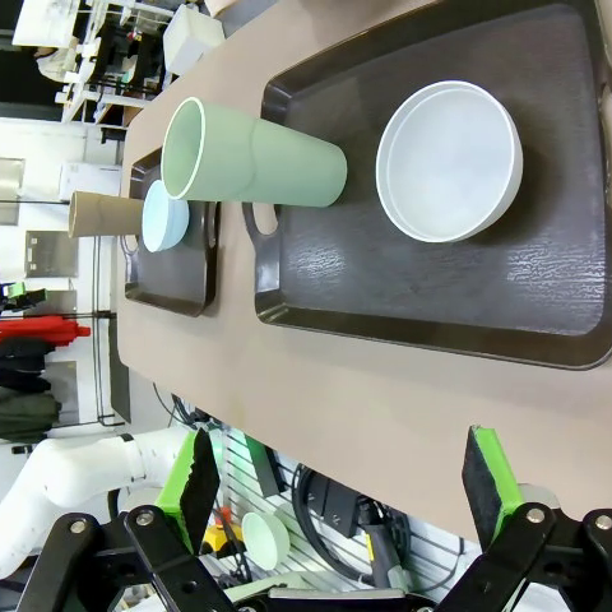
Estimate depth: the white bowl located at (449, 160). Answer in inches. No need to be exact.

13 in

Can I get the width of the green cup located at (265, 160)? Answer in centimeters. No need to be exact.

7 cm

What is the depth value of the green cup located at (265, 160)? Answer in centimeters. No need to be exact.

36 cm

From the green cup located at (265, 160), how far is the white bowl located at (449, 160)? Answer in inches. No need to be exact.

6 in

